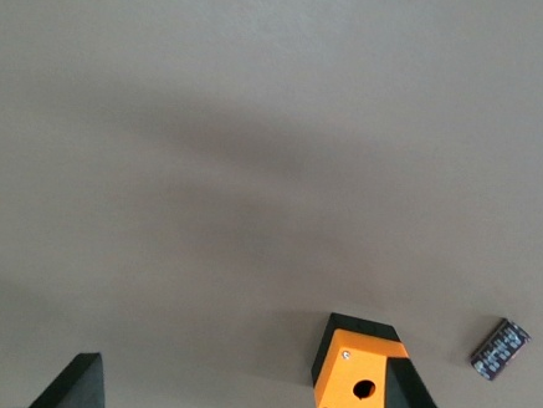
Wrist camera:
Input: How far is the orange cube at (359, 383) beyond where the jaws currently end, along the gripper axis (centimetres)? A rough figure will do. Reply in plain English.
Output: Depth-wise, along the approach, the orange cube at (359, 383) lies in front of the fingers by 28 cm.
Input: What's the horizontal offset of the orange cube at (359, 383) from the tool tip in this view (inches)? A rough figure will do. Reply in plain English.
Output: Taken left-right from the claw, the orange cube at (359, 383) is located 4 in to the right.
